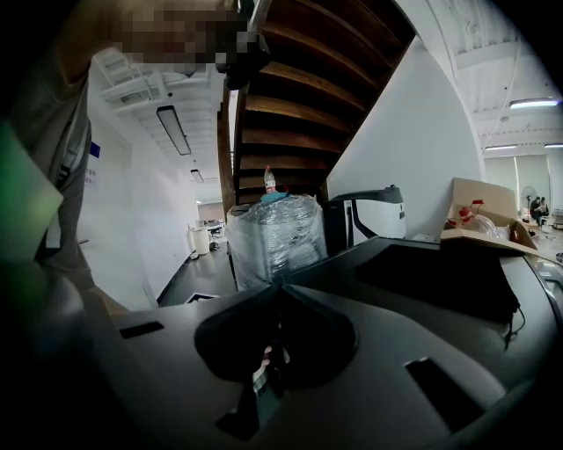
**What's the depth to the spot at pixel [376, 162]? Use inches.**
The distance from the camera to the spot at pixel [376, 162] is 44.8 in.

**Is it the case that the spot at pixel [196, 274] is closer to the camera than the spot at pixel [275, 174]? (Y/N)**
N

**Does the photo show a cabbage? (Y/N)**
N

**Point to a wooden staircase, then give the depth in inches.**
[299, 105], 36.5 in

